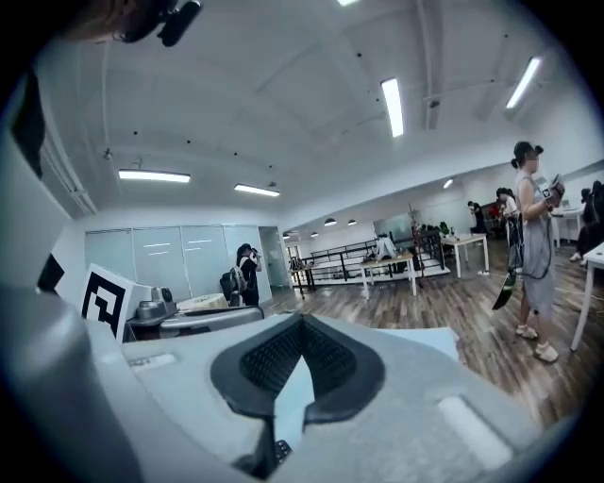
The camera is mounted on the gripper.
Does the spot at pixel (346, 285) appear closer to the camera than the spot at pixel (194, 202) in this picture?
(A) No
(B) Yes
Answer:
(A) No
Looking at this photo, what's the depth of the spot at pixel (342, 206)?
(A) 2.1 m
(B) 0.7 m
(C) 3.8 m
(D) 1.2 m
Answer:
(C) 3.8 m
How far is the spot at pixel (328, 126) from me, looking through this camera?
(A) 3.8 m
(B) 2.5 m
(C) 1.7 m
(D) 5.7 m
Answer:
(B) 2.5 m
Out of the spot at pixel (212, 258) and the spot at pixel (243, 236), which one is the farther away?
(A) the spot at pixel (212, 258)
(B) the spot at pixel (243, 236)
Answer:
(B) the spot at pixel (243, 236)
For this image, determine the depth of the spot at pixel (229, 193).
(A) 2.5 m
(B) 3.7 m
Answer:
(B) 3.7 m
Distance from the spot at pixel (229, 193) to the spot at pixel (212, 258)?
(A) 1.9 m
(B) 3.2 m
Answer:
(A) 1.9 m
